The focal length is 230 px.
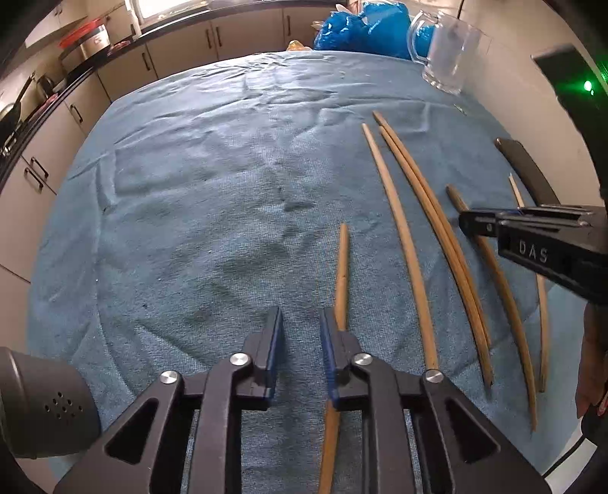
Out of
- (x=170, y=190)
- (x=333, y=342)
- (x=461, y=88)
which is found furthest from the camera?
(x=461, y=88)

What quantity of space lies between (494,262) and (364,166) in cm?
13.4

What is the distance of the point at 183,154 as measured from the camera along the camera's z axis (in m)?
0.184

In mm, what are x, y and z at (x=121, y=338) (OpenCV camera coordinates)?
(-122, 57, 115)

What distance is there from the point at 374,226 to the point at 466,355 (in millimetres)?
111

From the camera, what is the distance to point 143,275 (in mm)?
135

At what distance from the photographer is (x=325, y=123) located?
7.91 inches

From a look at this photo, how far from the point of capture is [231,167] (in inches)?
6.88

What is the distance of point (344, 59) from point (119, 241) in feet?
1.375

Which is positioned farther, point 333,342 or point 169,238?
point 169,238

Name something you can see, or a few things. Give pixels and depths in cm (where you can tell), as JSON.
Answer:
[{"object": "glass mug", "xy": [448, 57]}, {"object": "blue cloth", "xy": [190, 190], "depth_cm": 16.5}]

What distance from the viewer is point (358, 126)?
20.1cm

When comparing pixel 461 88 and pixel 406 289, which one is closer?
pixel 406 289

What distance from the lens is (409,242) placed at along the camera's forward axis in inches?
5.68

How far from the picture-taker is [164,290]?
5.17 inches

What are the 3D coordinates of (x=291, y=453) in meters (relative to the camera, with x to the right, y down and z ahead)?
(-0.006, 0.110, 0.093)

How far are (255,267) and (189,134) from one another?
16.8 cm

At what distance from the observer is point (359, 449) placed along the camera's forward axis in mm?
94
